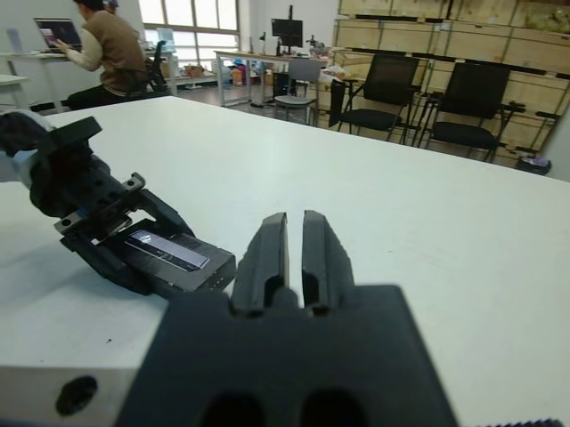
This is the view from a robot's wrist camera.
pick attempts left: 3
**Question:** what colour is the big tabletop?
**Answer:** The tabletop is white.

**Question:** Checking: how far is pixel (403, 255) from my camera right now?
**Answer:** 0.27 m

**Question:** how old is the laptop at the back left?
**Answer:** can't tell from the photo

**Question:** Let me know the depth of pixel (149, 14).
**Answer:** 3.55 m

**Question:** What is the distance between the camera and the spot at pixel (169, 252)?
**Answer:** 0.23 m

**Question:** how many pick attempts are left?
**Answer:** There are 3 pick attempts left.

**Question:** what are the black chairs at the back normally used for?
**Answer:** They're normally used for sitting on.

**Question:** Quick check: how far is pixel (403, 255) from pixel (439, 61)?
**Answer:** 2.76 m

